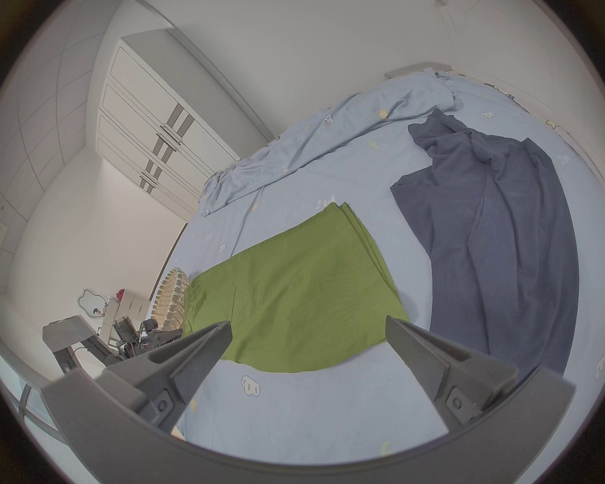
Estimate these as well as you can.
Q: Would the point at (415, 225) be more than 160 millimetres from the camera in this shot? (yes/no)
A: yes
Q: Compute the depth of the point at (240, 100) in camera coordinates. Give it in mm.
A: Somewhere near 1172 millimetres.
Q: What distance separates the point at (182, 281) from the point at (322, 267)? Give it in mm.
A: roughly 497 millimetres
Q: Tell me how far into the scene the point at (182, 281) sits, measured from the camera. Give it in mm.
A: Looks like 482 millimetres.
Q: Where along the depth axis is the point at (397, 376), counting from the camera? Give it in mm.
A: Roughly 148 millimetres from the viewpoint.
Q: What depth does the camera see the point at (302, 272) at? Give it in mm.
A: 289 millimetres.
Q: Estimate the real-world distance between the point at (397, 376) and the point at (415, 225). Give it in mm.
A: I'd say 215 millimetres.
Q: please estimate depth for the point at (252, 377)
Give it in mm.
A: Roughly 244 millimetres from the viewpoint.
